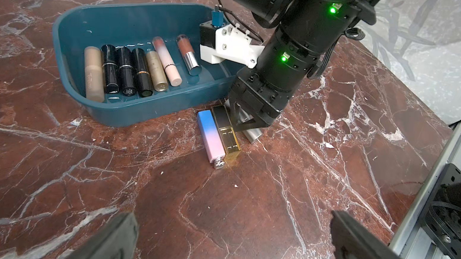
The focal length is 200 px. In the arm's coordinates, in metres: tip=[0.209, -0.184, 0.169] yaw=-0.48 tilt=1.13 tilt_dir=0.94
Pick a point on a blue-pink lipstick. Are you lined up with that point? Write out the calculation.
Blue-pink lipstick: at (210, 135)
Going straight down, the gripper lands at: (187, 248)
Error right in the picture ≈ 0.013 m
Error up in the picture ≈ 0.123 m
Picture right, in the arm's axes = (cos(yaw), sin(yaw)) = (cos(-0.48), sin(-0.48)) = (0.887, -0.462)
Picture up, in the arm's axes = (-sin(yaw), cos(yaw)) = (0.462, 0.887)
Move = error right × picture right + error up × picture up = 0.013 × (0.887, -0.462) + 0.123 × (0.462, 0.887) = (0.068, 0.103) m
New position = tip + move = (0.209, -0.184) + (0.068, 0.103) = (0.277, -0.081) m
Distance to move = √(0.068² + 0.103²) = 0.123 m
Lined up (within 0.02 m)? 0.123 ≥ 0.02, so no
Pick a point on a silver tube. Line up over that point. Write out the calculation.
Silver tube: at (252, 134)
Going straight down, the gripper lands at: (187, 248)
Error right in the picture ≈ 0.078 m
Error up in the picture ≈ 0.135 m
Picture right, in the arm's axes = (cos(yaw), sin(yaw)) = (cos(-0.48), sin(-0.48)) = (0.887, -0.462)
Picture up, in the arm's axes = (-sin(yaw), cos(yaw)) = (0.462, 0.887)
Move = error right × picture right + error up × picture up = 0.078 × (0.887, -0.462) + 0.135 × (0.462, 0.887) = (0.132, 0.084) m
New position = tip + move = (0.209, -0.184) + (0.132, 0.084) = (0.341, -0.100) m
Distance to move = √(0.132² + 0.084²) = 0.156 m
Lined up before the move (within 0.02 m)? 0.156 ≥ 0.02, so no
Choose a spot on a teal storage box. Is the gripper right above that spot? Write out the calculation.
Teal storage box: at (132, 113)
Going straight down, the gripper lands at: (187, 248)
Error right in the picture ≈ -0.086 m
Error up in the picture ≈ 0.122 m
Picture right, in the arm's axes = (cos(yaw), sin(yaw)) = (cos(-0.48), sin(-0.48)) = (0.887, -0.462)
Picture up, in the arm's axes = (-sin(yaw), cos(yaw)) = (0.462, 0.887)
Move = error right × picture right + error up × picture up = -0.086 × (0.887, -0.462) + 0.122 × (0.462, 0.887) = (-0.020, 0.148) m
New position = tip + move = (0.209, -0.184) + (-0.020, 0.148) = (0.189, -0.036) m
Distance to move = √((-0.020)² + 0.148²) = 0.149 m
Lined up (within 0.02 m)? 0.149 ≥ 0.02, so no
